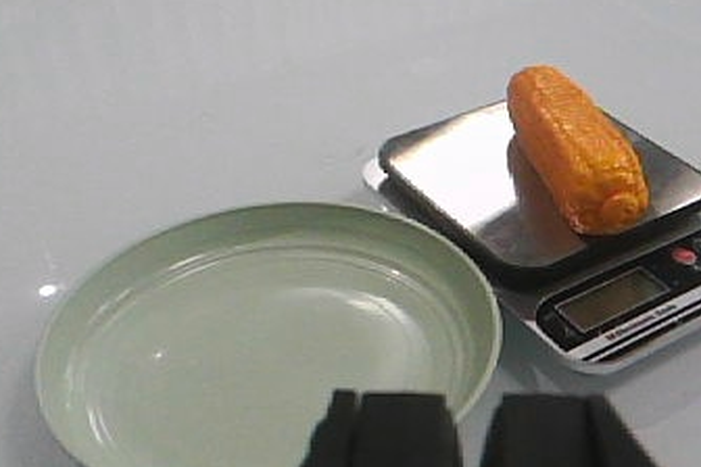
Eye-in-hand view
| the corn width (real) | 4.3 cm. |
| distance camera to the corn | 47.1 cm. |
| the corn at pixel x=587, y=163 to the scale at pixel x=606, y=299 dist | 6.3 cm. |
